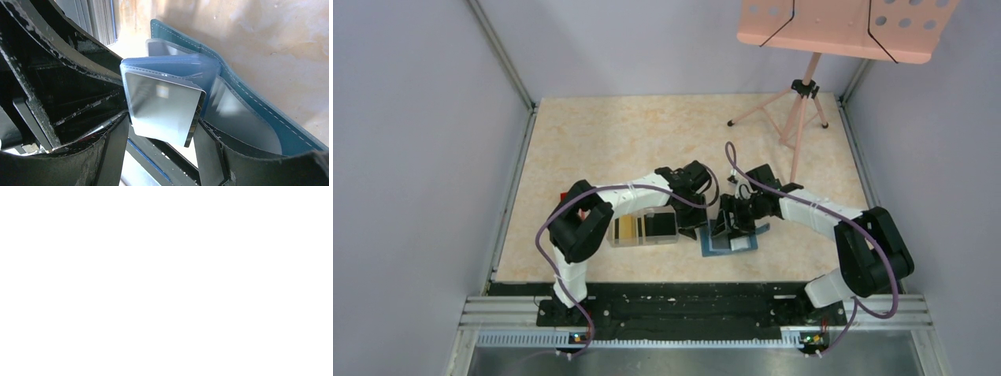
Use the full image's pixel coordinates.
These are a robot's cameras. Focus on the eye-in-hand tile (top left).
Query: Estimate how far from the lens the pale grey credit card located at (x=163, y=105) is.
A: 0.121 m
B: 0.067 m
Result: A
Query: you're the gripper. is the card holder located at (x=252, y=99) less than 0.2 m from your fingertips?
A: Yes
B: No
Result: A
